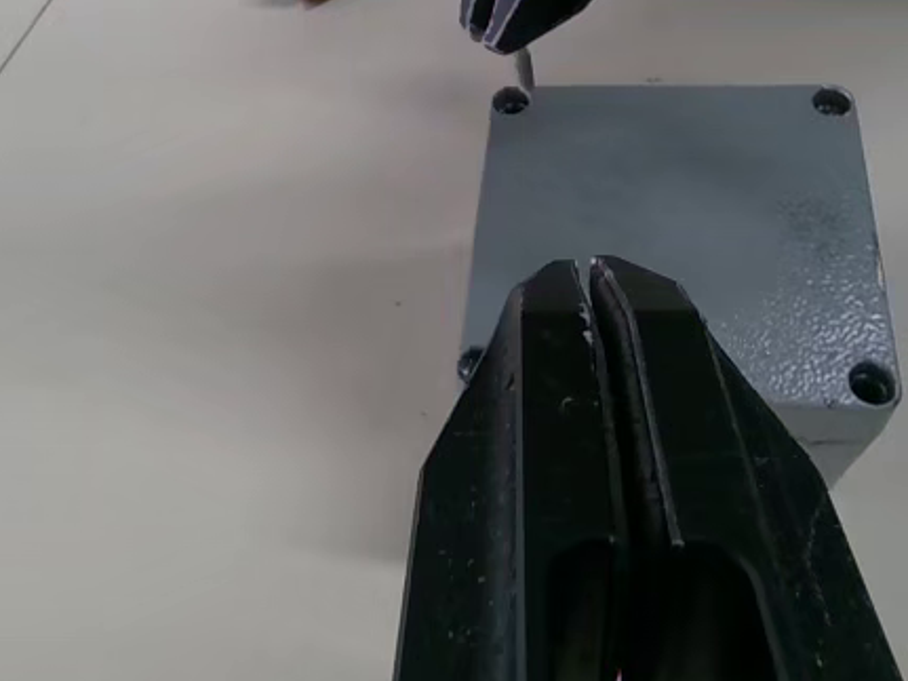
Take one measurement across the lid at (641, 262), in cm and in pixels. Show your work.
Actual size ≈ 7.1 cm
Opposite edges: (472, 244), (886, 290)
Size in the image = sqrt((886 - 472)^2 + (290 - 244)^2) = 417 px
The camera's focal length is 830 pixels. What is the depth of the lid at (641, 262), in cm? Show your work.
Depth = focal length * actual size / size in the image = 830 * 7.1 / 417 = 14.1 cm
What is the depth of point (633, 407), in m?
0.07
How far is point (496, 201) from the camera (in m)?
0.15
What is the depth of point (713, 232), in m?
0.15
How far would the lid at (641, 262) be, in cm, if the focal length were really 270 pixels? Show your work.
Depth = focal length * actual size / size in the image = 270 * 7.1 / 417 = 4.6 cm
